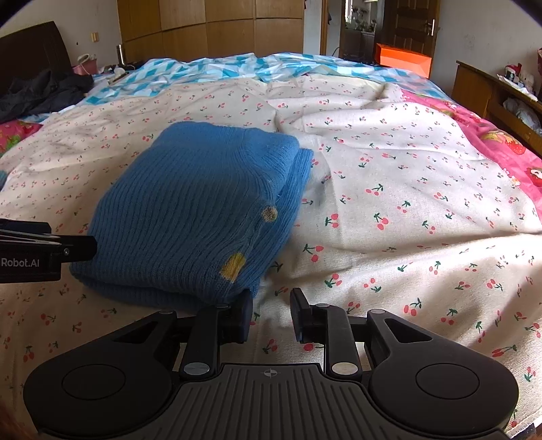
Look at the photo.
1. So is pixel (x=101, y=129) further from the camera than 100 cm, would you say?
No.
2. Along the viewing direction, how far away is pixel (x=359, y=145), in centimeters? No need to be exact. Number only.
30
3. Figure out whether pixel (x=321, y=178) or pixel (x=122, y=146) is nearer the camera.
pixel (x=321, y=178)
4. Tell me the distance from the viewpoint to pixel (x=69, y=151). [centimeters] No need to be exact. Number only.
35
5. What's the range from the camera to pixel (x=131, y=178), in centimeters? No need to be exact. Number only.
21
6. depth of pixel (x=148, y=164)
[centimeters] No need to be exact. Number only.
22
